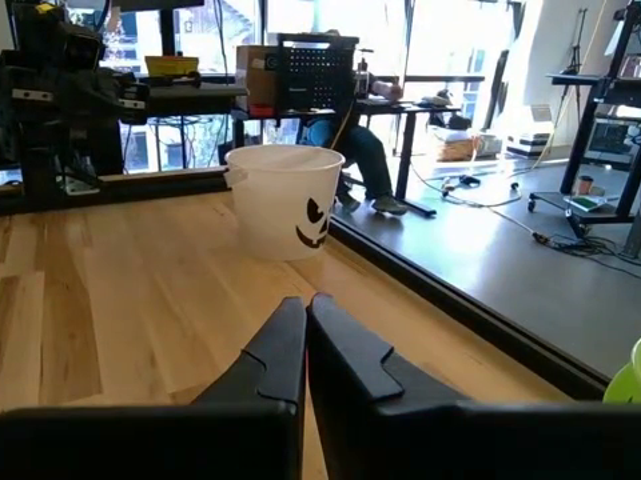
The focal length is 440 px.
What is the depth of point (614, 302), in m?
2.158
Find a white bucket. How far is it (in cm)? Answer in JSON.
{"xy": [282, 175], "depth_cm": 47.6}
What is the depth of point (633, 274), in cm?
243.7
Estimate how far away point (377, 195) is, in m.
3.313
